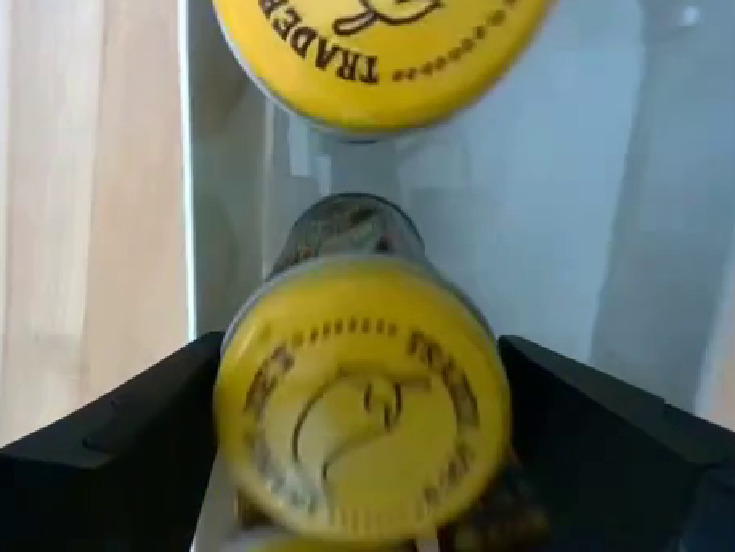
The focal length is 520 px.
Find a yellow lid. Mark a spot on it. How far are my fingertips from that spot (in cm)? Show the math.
Where the fingertips would meet: at (349, 359), depth ≈ 11.0 cm
Yellow lid: at (377, 48), depth ≈ 7.3 cm
Forward = object depth − fingertip depth = 7.3 − 11.0 = -3.7 cm
Right of the fingertips ≈ 0.1 cm
Down from the fingertips ≈ -5.0 cm
Distance = √(forward² + right² + down²) = √((-3.7)² + 0.1² + (-5.0)²) = 6.2 cm
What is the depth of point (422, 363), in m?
0.079
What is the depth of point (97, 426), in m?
0.066
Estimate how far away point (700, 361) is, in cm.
19.7
